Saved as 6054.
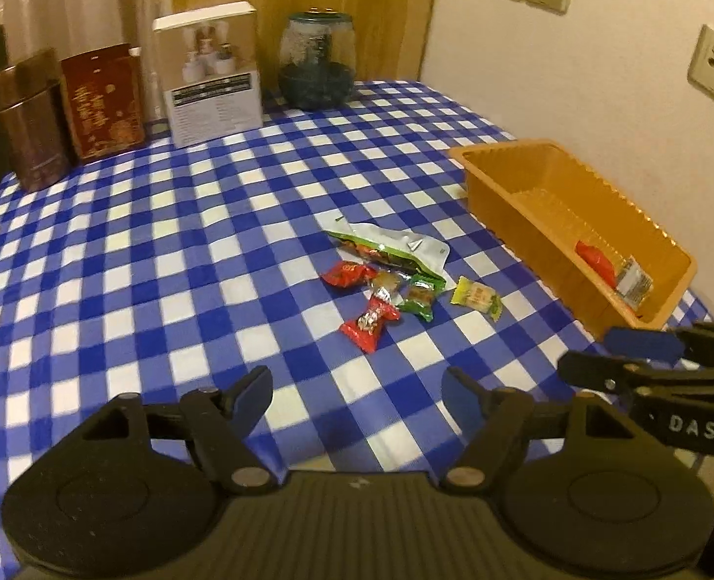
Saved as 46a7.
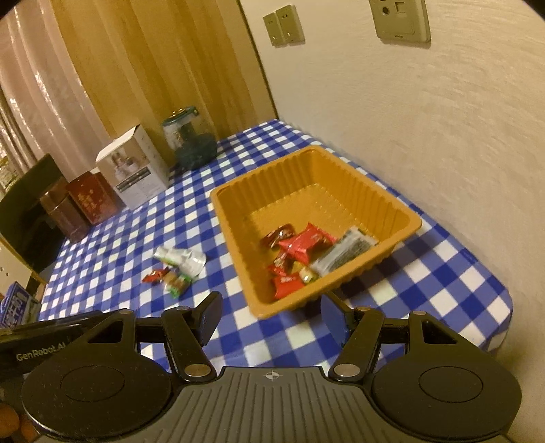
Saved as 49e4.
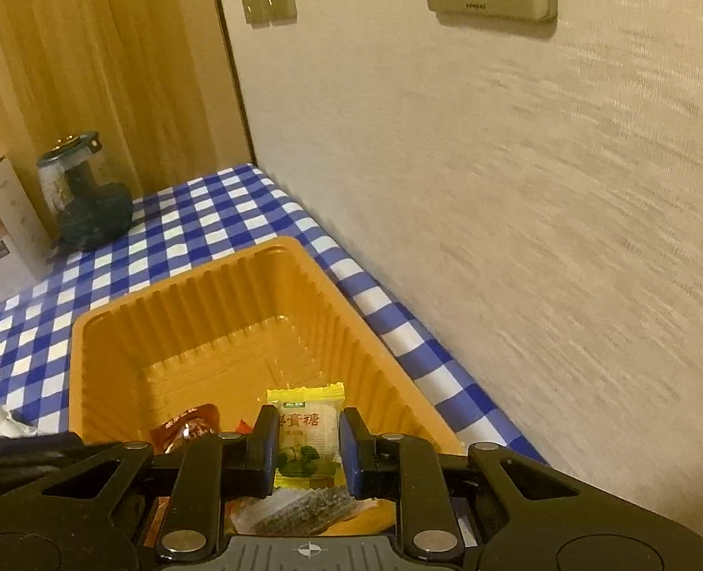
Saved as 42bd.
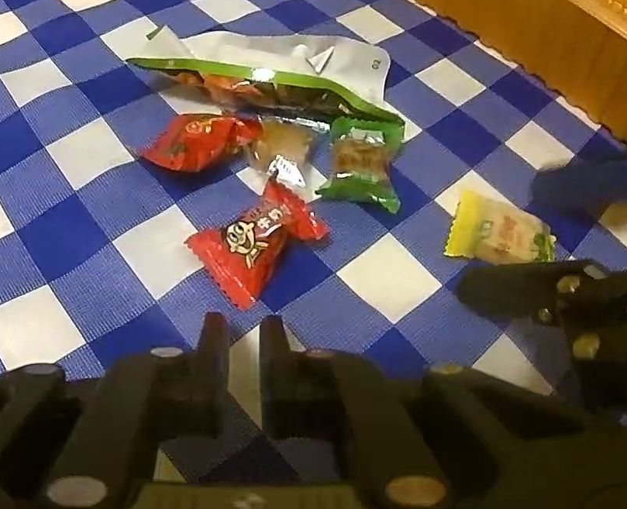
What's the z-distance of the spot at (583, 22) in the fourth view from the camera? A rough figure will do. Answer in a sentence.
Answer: It's 23 cm away.
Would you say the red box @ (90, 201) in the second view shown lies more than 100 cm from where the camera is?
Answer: no
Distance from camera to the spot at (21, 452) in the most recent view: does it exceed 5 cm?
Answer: yes
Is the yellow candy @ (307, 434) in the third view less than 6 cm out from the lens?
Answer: no
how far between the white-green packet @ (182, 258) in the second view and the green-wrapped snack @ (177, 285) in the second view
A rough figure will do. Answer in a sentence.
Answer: That's roughly 5 cm.
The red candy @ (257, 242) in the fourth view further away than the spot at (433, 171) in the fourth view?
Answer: no
